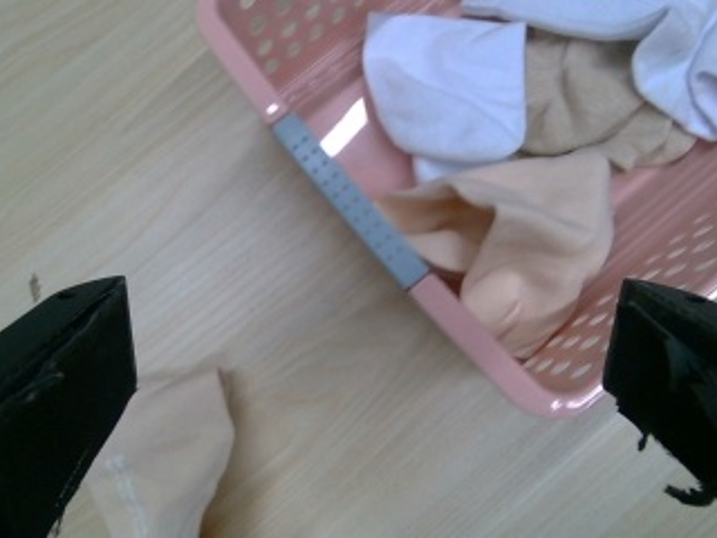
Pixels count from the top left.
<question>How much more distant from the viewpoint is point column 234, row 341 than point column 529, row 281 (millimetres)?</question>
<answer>The additional distance from the camera to point column 234, row 341, beyond point column 529, row 281, is 39 mm.</answer>
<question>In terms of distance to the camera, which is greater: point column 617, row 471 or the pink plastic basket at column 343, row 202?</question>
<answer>When point column 617, row 471 and the pink plastic basket at column 343, row 202 are compared by camera distance, the farther is point column 617, row 471.</answer>
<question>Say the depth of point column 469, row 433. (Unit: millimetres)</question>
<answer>Judging by eye, point column 469, row 433 is 241 mm from the camera.</answer>
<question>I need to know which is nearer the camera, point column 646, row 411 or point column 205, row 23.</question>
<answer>Depth-wise, of point column 646, row 411 and point column 205, row 23, the nearer is point column 646, row 411.</answer>
